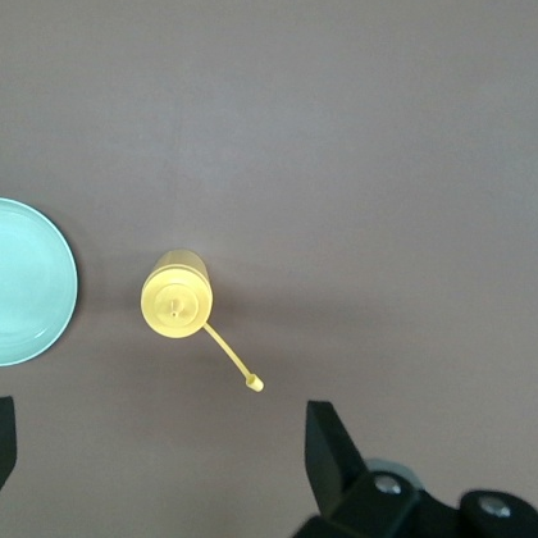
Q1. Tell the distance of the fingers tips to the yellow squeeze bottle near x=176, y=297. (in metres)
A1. 0.261 m

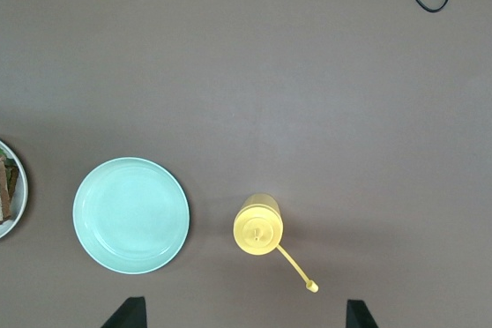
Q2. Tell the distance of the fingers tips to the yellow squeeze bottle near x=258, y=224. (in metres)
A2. 0.257 m

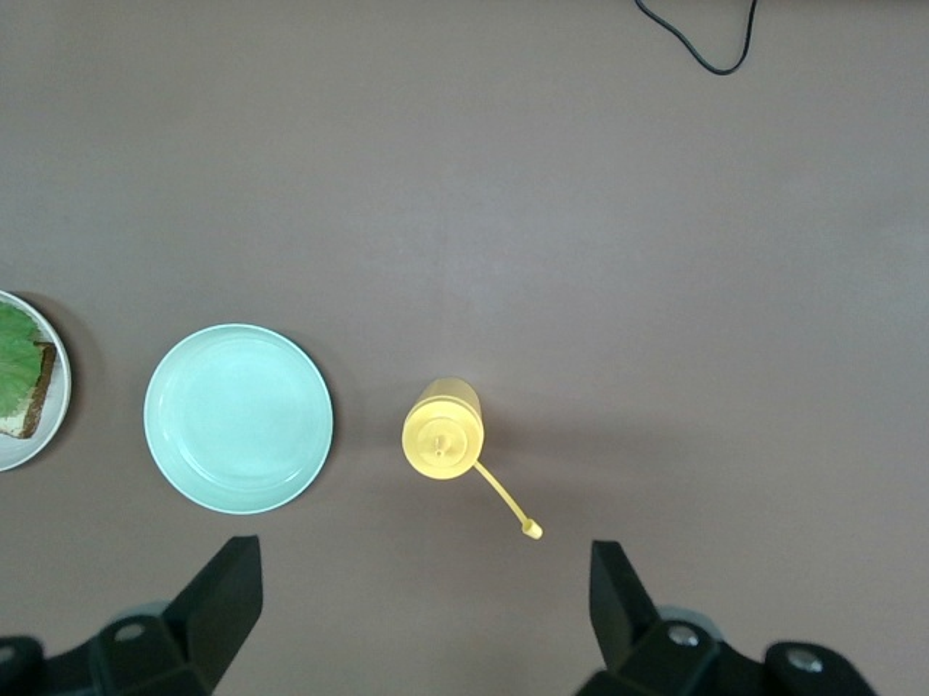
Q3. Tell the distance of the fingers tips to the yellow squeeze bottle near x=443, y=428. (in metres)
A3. 0.260 m

